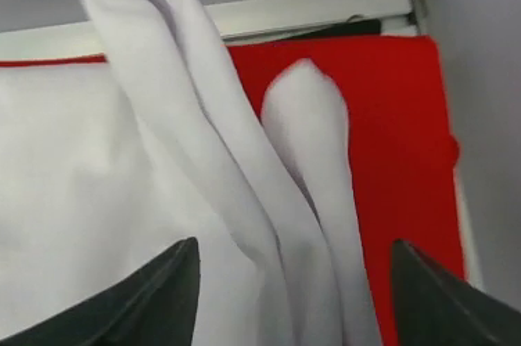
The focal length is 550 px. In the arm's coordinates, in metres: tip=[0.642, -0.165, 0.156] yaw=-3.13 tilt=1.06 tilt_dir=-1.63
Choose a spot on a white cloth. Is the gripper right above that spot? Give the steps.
White cloth: at (7, 193)
Going straight down, the gripper lands at: (279, 261)
Error right in the image ≈ -0.110 m
Error up in the image ≈ 0.028 m
Image right, in the arm's axes = (cos(yaw), sin(yaw)) = (cos(-3.13), sin(-3.13)) = (-1.000, -0.012)
Image up, in the arm's axes = (-sin(yaw), cos(yaw)) = (0.012, -1.000)
Move = error right · image right + error up · image up = -0.110 · (-1.000, -0.012) + 0.028 · (0.012, -1.000) = (0.110, -0.027) m
Goal = tip + move = (0.642, -0.165) + (0.110, -0.027) = (0.752, -0.192) m
Length of the move = √(0.110² + (-0.027)²) = 0.113 m
Lined up (within 0.02 m)? 0.113 ≥ 0.02, so no
